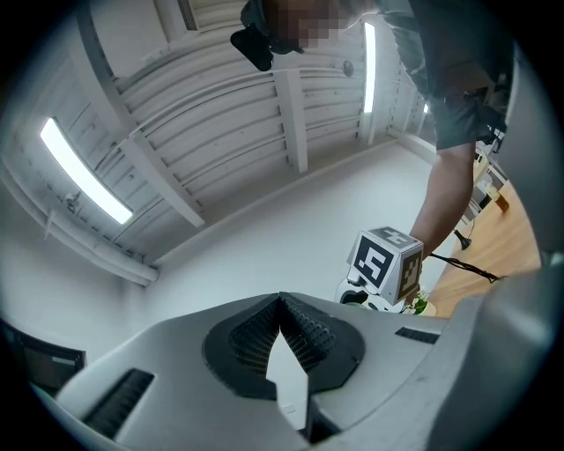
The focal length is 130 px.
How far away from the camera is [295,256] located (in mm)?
1223

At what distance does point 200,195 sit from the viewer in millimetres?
1387

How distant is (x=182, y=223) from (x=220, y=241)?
59.8 cm

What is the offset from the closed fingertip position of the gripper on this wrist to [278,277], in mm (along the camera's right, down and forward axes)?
(-44, 435, 1050)

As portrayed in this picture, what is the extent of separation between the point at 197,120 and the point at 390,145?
3091mm

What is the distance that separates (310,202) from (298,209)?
0.171 metres

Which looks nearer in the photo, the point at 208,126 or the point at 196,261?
the point at 208,126

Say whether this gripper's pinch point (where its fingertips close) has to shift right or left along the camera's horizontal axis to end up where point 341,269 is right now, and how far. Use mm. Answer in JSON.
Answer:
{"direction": "right", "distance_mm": 510}

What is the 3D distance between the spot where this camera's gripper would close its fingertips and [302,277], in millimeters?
1099

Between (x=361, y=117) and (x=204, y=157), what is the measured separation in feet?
7.447

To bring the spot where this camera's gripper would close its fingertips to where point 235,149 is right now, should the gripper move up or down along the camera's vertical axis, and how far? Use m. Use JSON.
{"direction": "up", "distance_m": 0.828}

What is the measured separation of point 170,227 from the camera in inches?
56.06

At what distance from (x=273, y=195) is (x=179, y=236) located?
130.7 cm

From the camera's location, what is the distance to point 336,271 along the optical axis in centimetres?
106.7

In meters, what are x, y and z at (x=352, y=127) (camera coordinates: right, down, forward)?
(1.084, -1.494, 1.654)

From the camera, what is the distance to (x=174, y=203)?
42.85 inches

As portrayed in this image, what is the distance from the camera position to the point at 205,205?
150.4 centimetres

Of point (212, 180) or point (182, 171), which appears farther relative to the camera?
point (212, 180)

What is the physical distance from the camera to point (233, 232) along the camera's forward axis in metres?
1.501

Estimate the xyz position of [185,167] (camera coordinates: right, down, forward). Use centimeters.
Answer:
(-96.9, -56.2, 110.9)

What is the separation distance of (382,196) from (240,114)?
1.781 metres

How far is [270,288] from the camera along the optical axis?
1.117 meters

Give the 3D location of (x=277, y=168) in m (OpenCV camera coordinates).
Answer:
(-0.062, -0.708, 1.637)

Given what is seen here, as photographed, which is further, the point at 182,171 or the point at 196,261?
the point at 196,261

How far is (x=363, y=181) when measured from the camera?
5.033ft
